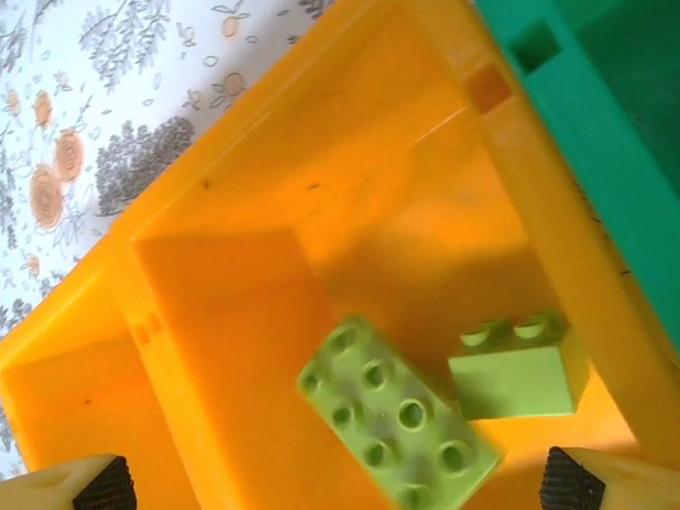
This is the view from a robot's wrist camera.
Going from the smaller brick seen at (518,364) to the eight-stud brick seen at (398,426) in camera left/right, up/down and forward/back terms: 3.1 cm to the left, 2.0 cm down and 1.2 cm forward.
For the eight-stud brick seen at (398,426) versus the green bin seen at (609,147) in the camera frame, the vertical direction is down.
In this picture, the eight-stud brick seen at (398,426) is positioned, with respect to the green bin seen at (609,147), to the left.
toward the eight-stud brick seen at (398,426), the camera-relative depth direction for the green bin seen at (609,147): farther
